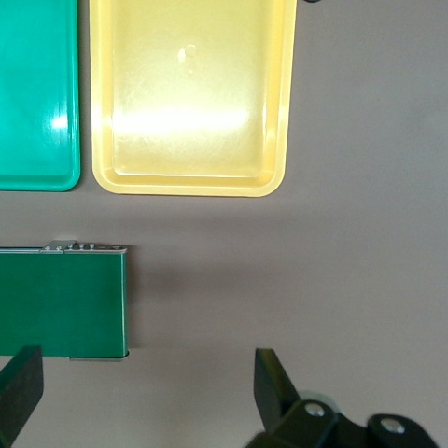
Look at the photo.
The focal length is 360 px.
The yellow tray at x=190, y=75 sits 0.432m from the gripper's fingertips.
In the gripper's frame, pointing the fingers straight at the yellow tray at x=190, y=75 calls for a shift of 0.035m right and 0.228m up.
